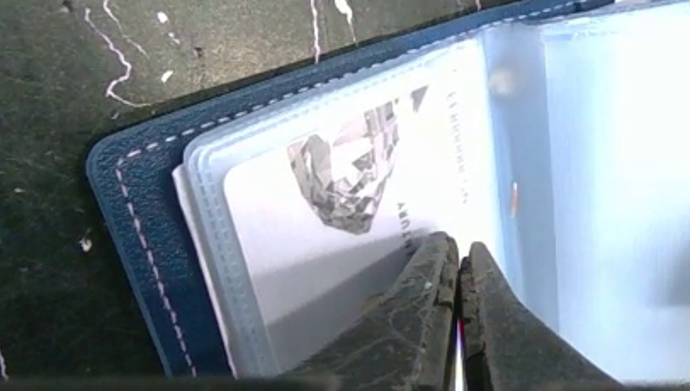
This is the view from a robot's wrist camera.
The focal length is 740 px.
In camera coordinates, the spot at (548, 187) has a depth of 15.2 cm.
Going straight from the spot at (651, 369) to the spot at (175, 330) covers 11.4 cm.
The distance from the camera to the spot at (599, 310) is 16.4 cm.
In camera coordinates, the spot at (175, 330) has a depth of 13.2 cm.
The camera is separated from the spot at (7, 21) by 10.9 cm.
